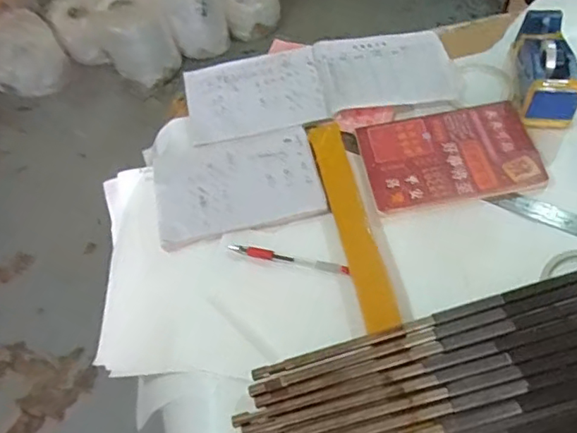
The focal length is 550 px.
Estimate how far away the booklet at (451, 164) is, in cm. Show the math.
Edges: (366, 174), (535, 145)
Actual size parallel to the image plane ~ 20.7 cm
Size in pixels = sqrt((535 - 366)**2 + (174 - 145)**2) = 171 px
Depth = focal length * actual size / size in pixels = 550 * 20.7 / 171 = 66.6 cm
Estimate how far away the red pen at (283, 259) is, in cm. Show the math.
Edges: (227, 247), (349, 270)
Actual size parallel to the image plane ~ 13.6 cm
Size in pixels = sqrt((349 - 227)**2 + (270 - 247)**2) = 124 px
Depth = focal length * actual size / size in pixels = 550 * 13.6 / 124 = 60.3 cm
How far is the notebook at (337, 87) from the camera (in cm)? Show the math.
Edges: (187, 106), (450, 59)
Actual size parallel to the image plane ~ 36.2 cm
Size in pixels = sqrt((450 - 187)**2 + (106 - 59)**2) = 267 px
Depth = focal length * actual size / size in pixels = 550 * 36.2 / 267 = 74.6 cm
